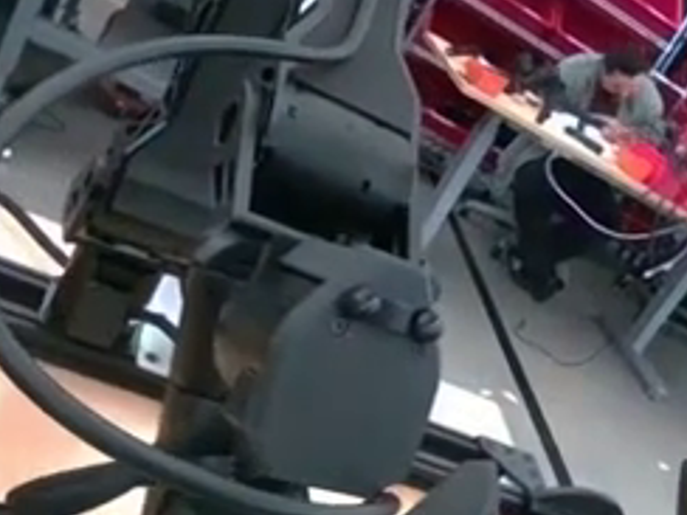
the spot at (536,477) depth	72 centimeters
depth at the spot at (609,327)	382 centimeters
the spot at (671,454) distance from the spot at (536,477)	258 centimeters
camera depth of the spot at (119,313)	60 centimeters
the spot at (488,209) ↔ the spot at (119,313) distance	351 centimeters
